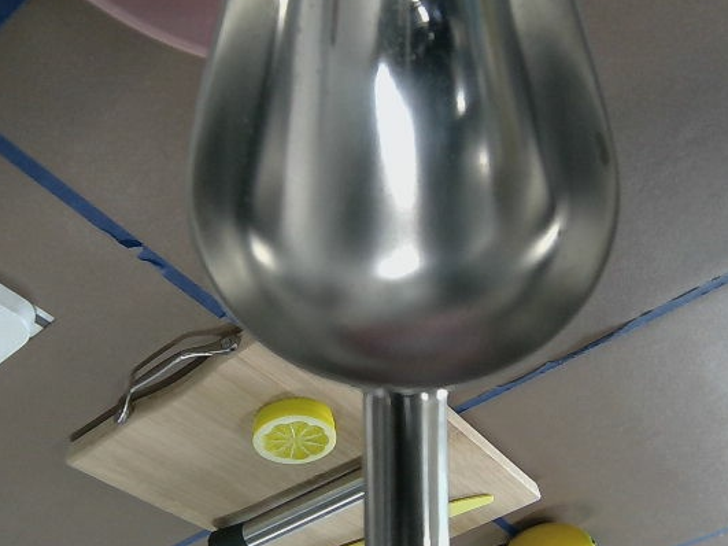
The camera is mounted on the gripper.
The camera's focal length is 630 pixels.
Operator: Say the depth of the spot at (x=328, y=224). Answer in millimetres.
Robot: I'd say 97 millimetres.
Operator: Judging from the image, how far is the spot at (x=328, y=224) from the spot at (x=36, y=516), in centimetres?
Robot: 56.2 centimetres or so.
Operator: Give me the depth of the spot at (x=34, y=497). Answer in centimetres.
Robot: Approximately 51.5 centimetres.
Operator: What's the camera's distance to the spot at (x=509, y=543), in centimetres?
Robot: Roughly 64.1 centimetres.
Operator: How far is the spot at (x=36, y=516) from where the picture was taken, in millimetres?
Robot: I'd say 535 millimetres.
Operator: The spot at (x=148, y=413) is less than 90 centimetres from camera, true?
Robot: Yes
